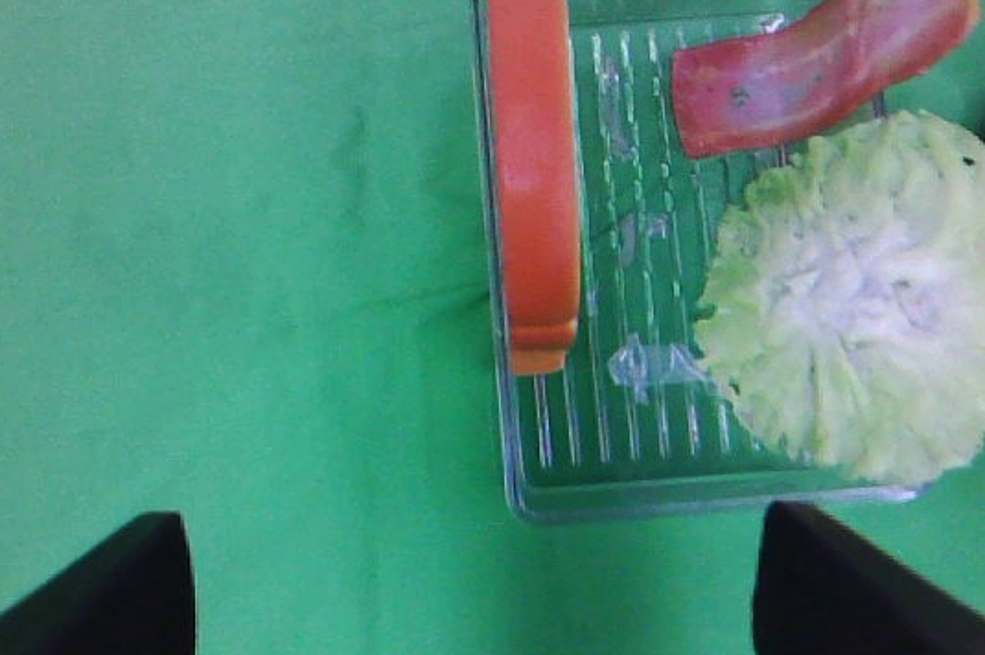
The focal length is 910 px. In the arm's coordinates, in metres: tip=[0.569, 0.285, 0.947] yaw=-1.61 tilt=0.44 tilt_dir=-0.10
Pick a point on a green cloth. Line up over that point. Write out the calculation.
Green cloth: pixel (186, 262)
Going straight down, the gripper lands at: (442, 463)
Offset right in the image ~ -0.096 m
Offset up in the image ~ 0.073 m
Image right, in the arm's axes = (cos(yaw), sin(yaw)) = (cos(-1.61), sin(-1.61)) = (-0.039, -0.999)
Image up, in the arm's axes = (-sin(yaw), cos(yaw)) = (0.999, -0.039)
Move = offset right * image right + offset up * image up = -0.096 * (-0.039, -0.999) + 0.073 * (0.999, -0.039) = (0.077, 0.093) m
Target = tip + move = (0.569, 0.285) + (0.077, 0.093) = (0.646, 0.378) m
Distance to move = sqrt(0.077**2 + 0.093**2) = 0.121 m
Lined up already (within 0.02 m)? 0.121 >= 0.02, so no
